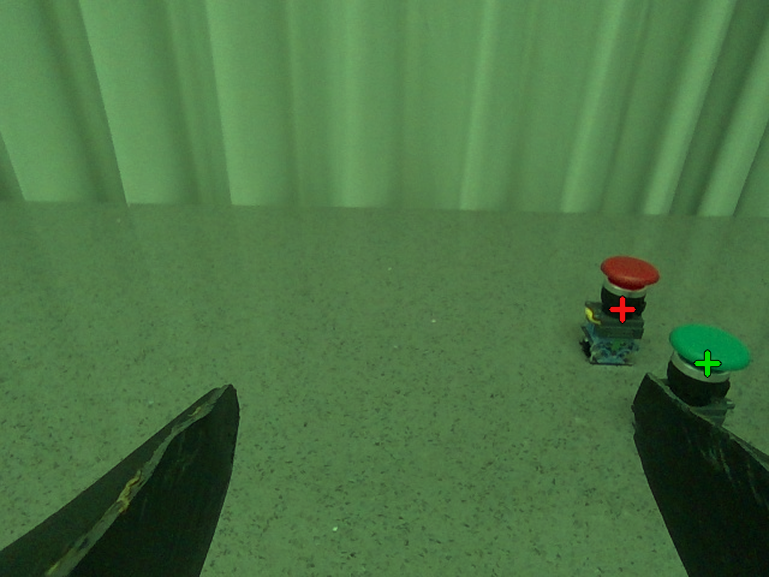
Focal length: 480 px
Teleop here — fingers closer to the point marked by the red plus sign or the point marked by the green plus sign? point marked by the green plus sign
